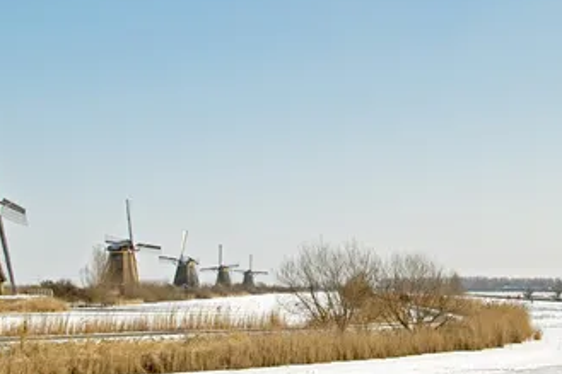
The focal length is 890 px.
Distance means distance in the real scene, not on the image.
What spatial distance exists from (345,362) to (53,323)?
1655cm

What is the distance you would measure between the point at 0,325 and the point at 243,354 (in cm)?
1558

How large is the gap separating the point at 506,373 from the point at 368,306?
46.7 feet

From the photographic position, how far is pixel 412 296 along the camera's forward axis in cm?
3847

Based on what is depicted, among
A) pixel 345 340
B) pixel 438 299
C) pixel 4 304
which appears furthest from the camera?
pixel 4 304

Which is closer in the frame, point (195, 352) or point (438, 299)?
point (195, 352)

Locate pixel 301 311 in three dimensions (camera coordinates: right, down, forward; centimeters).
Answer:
(94, 562, 4013)

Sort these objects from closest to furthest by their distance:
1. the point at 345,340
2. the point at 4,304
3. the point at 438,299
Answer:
the point at 345,340 < the point at 438,299 < the point at 4,304

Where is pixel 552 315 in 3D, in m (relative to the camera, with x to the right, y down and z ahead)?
(21.33, 10.08, 68.73)

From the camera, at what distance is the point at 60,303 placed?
204 feet

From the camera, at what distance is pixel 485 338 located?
33.1m

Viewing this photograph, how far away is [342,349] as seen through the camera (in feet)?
89.1

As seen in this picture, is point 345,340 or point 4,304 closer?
point 345,340

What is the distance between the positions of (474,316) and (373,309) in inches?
173

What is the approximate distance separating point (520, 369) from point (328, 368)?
532cm

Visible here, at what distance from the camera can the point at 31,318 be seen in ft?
141

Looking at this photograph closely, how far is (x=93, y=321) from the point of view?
39.4 meters

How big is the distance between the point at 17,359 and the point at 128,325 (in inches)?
683

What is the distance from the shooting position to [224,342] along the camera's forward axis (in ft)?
86.3

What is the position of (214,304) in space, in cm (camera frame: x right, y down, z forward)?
(-578, 1031, 7838)

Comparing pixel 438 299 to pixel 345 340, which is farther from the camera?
pixel 438 299

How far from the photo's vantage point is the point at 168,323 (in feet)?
126

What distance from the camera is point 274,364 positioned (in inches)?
982
